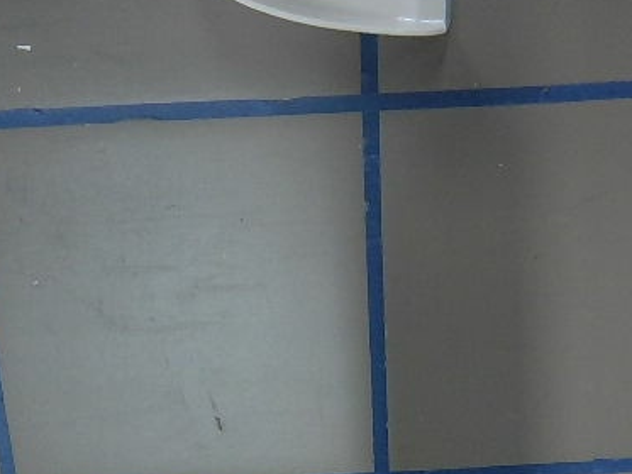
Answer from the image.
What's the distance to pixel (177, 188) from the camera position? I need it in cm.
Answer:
47.1
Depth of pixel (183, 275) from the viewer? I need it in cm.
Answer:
48.0
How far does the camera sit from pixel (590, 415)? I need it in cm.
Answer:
49.3
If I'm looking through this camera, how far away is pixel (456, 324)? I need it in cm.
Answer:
48.3
